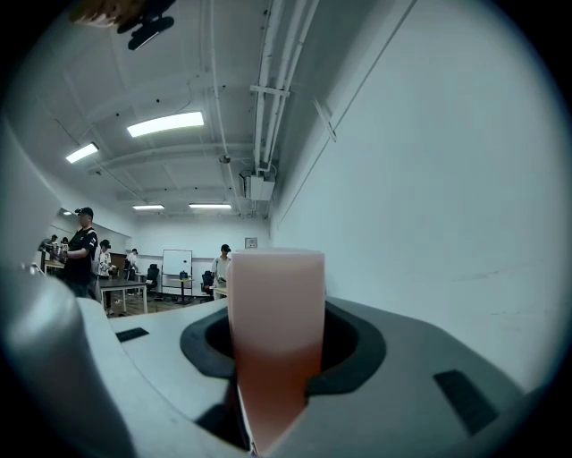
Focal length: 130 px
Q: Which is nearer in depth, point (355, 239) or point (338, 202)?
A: Point (355, 239)
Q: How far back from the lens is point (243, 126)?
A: 86.4 in
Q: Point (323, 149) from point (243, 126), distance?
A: 78.3 in
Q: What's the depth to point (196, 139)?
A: 88.0 in
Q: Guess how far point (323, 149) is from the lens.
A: 43.6 in
